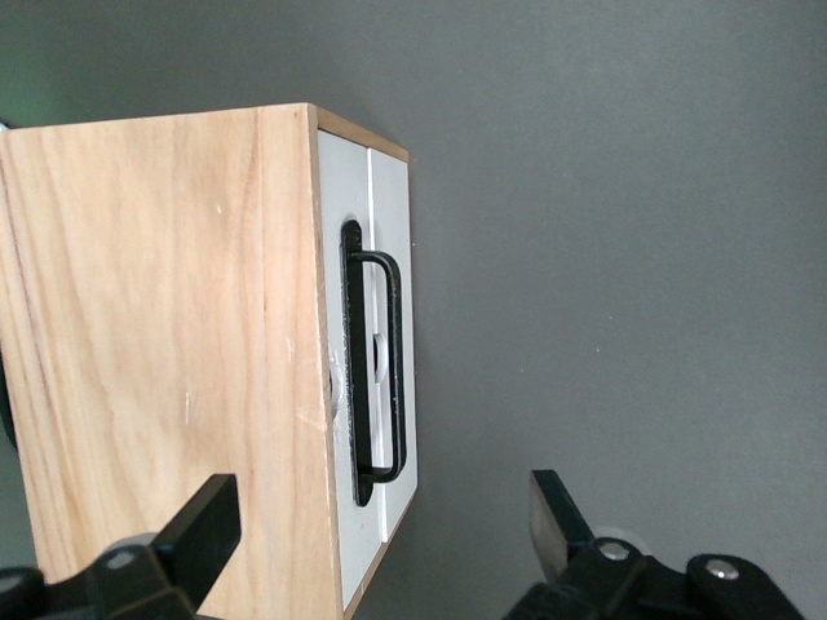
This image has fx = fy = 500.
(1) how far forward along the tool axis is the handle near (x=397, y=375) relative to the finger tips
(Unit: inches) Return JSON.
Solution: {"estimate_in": 8.8}
